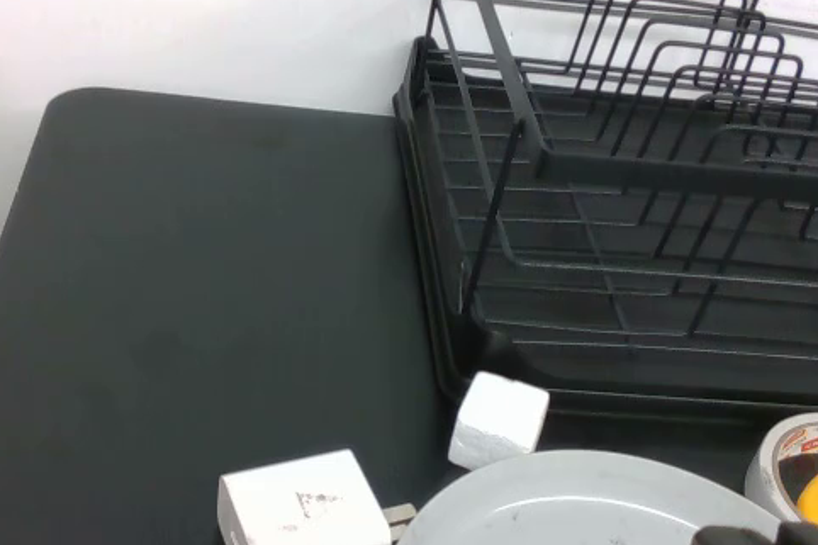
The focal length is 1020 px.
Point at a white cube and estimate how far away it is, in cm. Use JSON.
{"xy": [503, 411], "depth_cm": 42.6}
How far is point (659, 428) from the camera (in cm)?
48.0
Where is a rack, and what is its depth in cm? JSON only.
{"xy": [666, 221], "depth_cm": 60.4}
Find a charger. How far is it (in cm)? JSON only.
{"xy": [308, 530], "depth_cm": 37.4}
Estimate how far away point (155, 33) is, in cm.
68.7
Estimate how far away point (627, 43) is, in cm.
71.0
